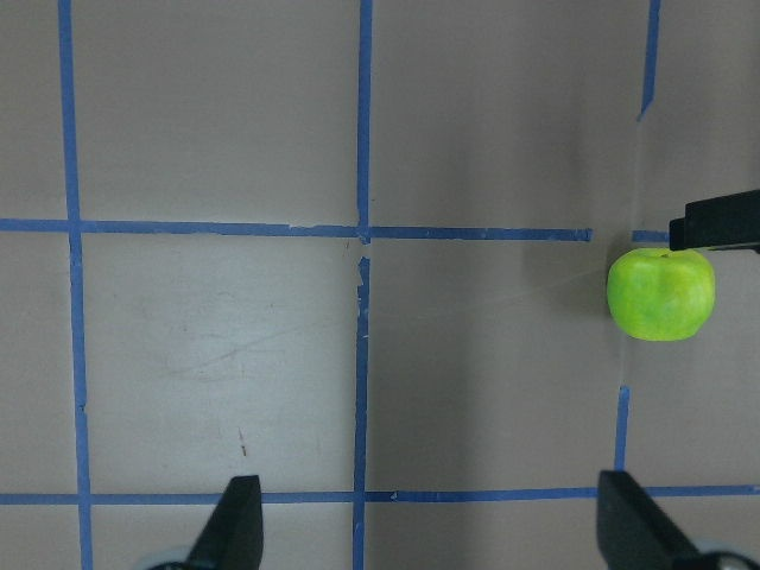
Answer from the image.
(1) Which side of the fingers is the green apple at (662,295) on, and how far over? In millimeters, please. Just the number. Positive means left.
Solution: -196
